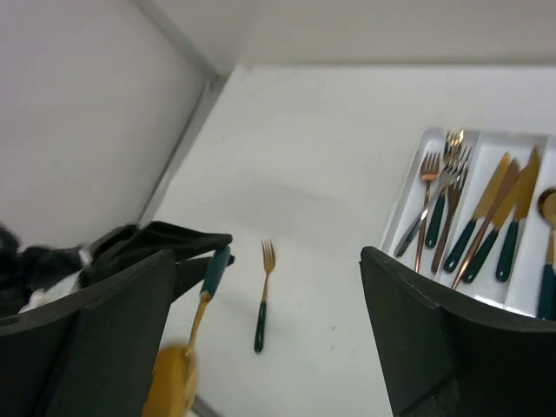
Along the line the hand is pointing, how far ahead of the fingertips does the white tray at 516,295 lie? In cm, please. 10.5 cm
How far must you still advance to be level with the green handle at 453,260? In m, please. 0.163 m
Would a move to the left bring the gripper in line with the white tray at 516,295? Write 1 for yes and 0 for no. 0
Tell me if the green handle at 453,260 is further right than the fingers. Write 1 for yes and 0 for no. 1
